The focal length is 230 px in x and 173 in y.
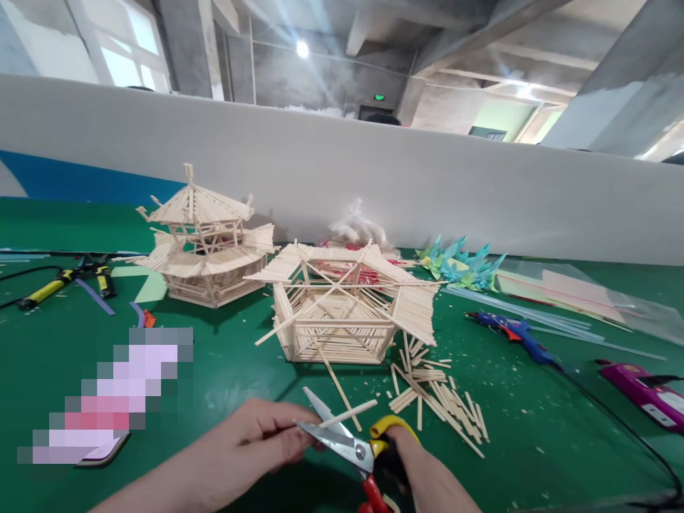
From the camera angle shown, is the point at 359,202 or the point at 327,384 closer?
the point at 327,384

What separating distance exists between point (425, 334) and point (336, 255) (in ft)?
0.761

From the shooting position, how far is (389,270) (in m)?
0.402

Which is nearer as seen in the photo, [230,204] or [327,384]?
[327,384]

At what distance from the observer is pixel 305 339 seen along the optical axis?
1.186 feet

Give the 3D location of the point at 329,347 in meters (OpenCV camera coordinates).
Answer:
(-0.019, 0.190, 0.356)

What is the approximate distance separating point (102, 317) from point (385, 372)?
1.532 ft

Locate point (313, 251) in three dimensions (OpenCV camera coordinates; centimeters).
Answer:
(-5.5, -1.3, 43.2)

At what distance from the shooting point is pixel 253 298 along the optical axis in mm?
433

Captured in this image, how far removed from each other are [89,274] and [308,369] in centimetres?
50.5

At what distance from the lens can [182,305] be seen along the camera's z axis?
39.9 centimetres

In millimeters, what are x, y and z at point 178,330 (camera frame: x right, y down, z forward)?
(-242, 146, 325)

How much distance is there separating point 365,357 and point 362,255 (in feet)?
0.742

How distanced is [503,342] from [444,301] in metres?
0.137

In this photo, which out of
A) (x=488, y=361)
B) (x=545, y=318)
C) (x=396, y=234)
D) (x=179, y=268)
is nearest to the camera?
(x=179, y=268)

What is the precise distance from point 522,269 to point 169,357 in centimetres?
92.6

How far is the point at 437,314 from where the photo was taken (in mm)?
478

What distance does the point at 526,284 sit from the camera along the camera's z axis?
0.653 metres

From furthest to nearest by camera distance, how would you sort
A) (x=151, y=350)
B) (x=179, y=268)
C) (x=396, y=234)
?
1. (x=396, y=234)
2. (x=179, y=268)
3. (x=151, y=350)

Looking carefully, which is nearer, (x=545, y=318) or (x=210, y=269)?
(x=210, y=269)

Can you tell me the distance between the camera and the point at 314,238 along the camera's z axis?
650 mm

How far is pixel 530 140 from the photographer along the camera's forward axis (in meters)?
6.092

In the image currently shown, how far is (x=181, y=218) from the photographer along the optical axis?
311mm
